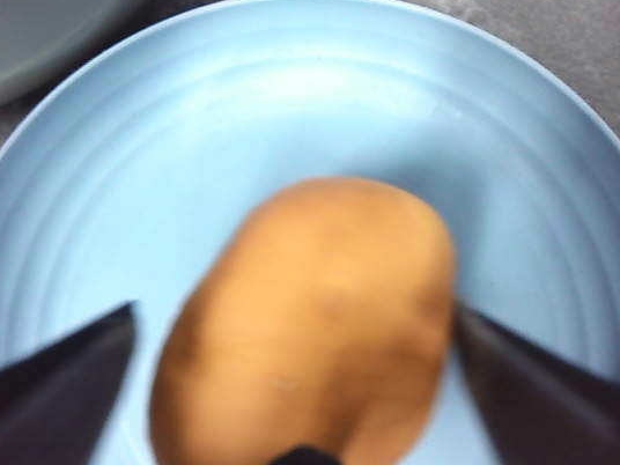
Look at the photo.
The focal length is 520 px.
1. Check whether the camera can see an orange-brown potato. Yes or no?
yes
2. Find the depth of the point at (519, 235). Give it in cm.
15.8 cm
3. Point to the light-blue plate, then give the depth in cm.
(263, 87), 16.5 cm
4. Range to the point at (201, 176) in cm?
16.5 cm
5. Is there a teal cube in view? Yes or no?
no
